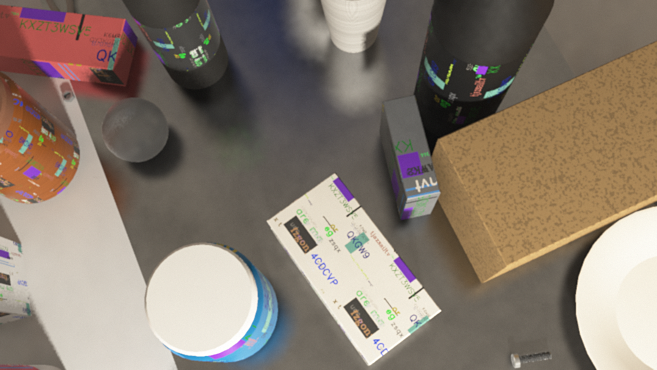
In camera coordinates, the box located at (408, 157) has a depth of 51.6 cm.
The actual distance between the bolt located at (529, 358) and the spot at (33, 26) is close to 52.4 cm.
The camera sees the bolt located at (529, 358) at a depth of 53.4 cm.
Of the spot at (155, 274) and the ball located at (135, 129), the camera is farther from the ball located at (135, 129).
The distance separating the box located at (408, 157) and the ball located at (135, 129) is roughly 23.0 cm.
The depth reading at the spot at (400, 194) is 53.9 cm.
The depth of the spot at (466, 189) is 48.3 cm.
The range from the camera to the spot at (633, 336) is 54.0 cm.
